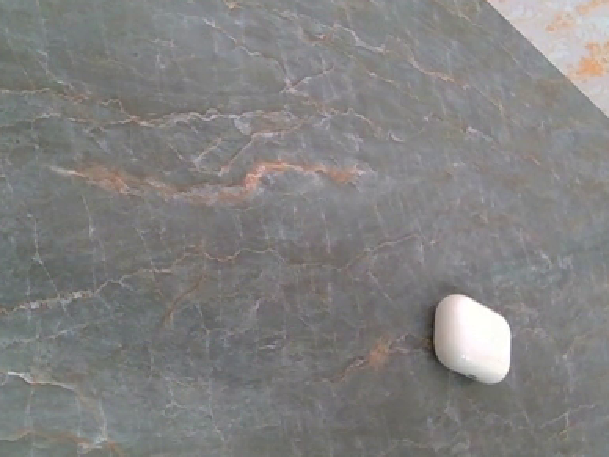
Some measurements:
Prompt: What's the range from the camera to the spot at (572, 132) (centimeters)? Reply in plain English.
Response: The distance between the lens and the spot at (572, 132) is 59.0 centimetres.

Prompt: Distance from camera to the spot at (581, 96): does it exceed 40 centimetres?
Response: yep

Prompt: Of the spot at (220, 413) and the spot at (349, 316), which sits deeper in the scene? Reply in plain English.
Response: Between the spot at (220, 413) and the spot at (349, 316), the one lying at greater depth is the spot at (349, 316).

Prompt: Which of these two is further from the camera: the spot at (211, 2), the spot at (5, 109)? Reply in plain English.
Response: Given the spot at (211, 2) and the spot at (5, 109), the farther one from the lens is the spot at (211, 2).

